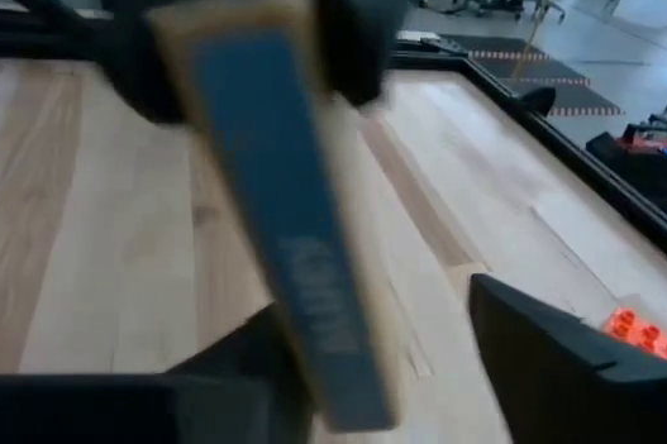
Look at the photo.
<question>How far must the fingertips go to be at the orange block seen at (625,325)? No need to be exact.</question>
<answer>24 centimetres</answer>
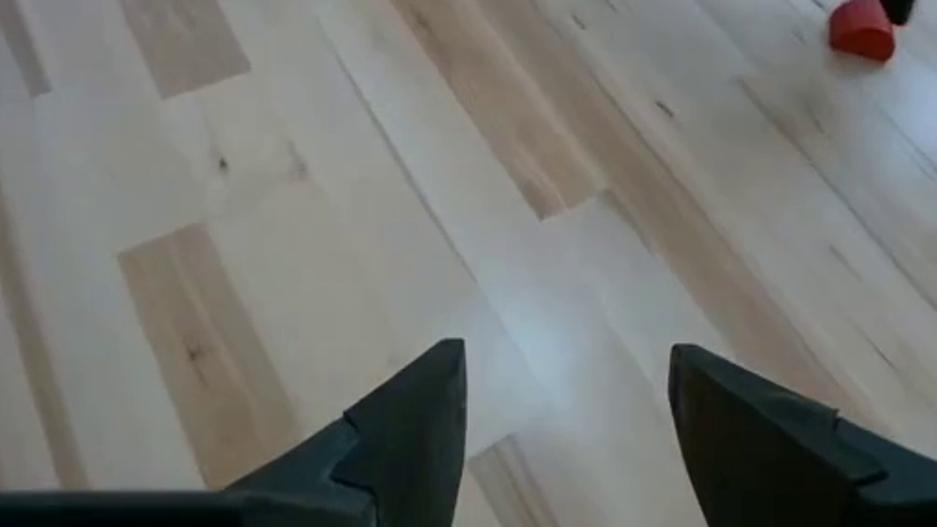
<question>How far must the fingertips go to be at the small red block seen at (859,25)? No need to be exact.</question>
<answer>37 centimetres</answer>
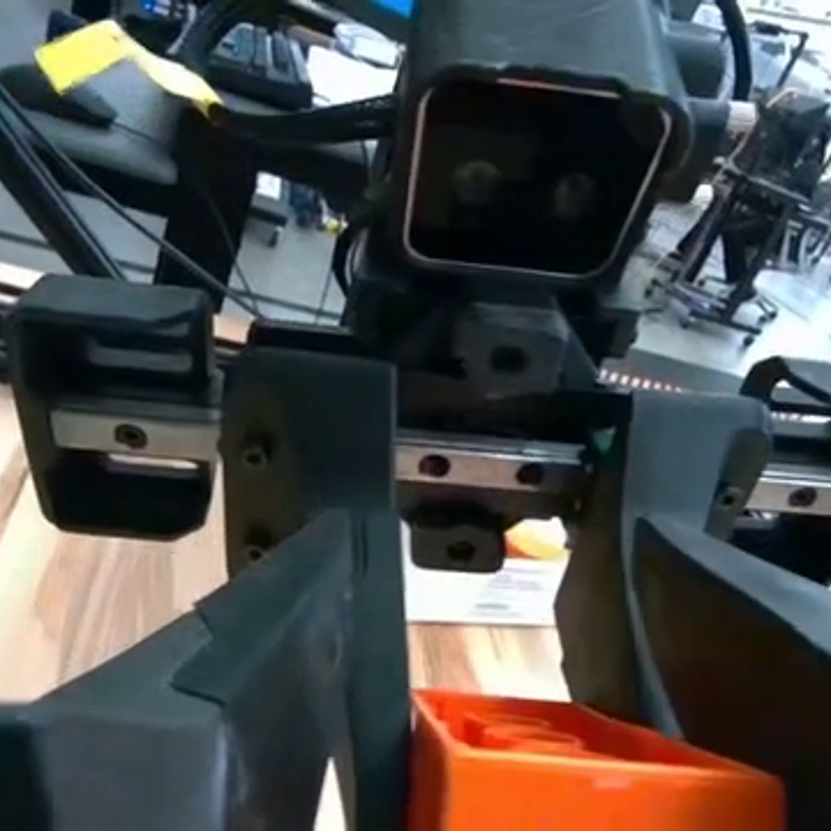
<question>How far must the fingertips go to be at the orange block seen at (543,774)? No need to be exact.</question>
<answer>4 centimetres</answer>
